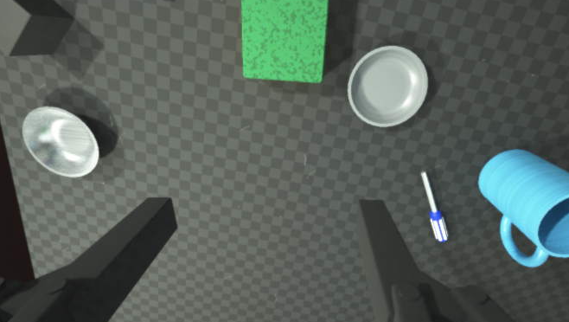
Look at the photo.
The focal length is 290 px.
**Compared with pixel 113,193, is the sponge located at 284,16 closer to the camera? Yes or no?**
yes

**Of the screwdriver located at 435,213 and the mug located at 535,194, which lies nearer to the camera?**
the mug

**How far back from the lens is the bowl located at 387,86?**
0.278 m

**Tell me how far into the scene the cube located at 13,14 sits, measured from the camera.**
0.256 m

